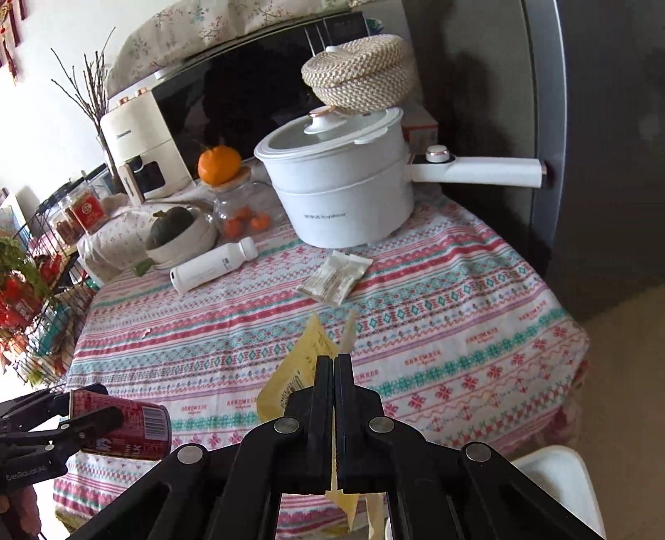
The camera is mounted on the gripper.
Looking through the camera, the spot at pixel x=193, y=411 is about 13.4 inches away.
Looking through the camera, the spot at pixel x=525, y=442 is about 9.3 inches away.
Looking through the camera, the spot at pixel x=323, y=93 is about 16.0 inches away.
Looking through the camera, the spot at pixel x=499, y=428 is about 9.1 inches away.
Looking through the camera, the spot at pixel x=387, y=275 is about 16.8 inches away.
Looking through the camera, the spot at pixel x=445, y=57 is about 20.9 inches away.
